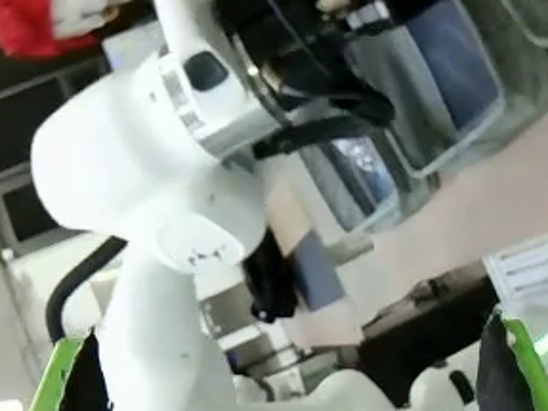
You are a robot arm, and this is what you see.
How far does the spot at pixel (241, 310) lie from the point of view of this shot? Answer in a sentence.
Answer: The photo places the spot at pixel (241, 310) at a depth of 6.21 m.
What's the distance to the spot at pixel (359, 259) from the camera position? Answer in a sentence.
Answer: Measured from the camera, the spot at pixel (359, 259) is 2.66 m away.
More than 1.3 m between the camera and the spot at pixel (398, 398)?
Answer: yes
